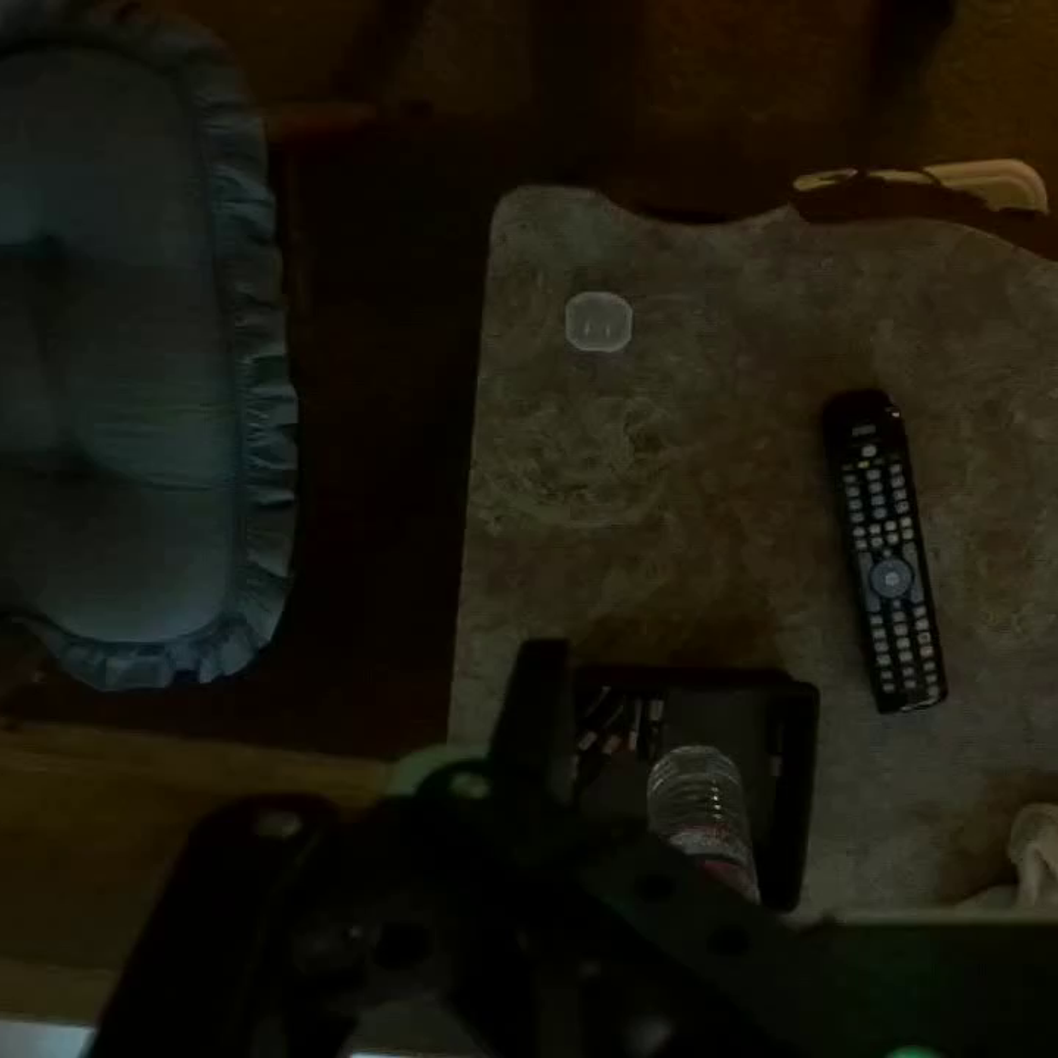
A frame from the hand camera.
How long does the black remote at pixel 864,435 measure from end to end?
0.210 metres
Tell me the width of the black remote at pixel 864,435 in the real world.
0.048 metres
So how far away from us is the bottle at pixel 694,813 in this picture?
0.655 metres
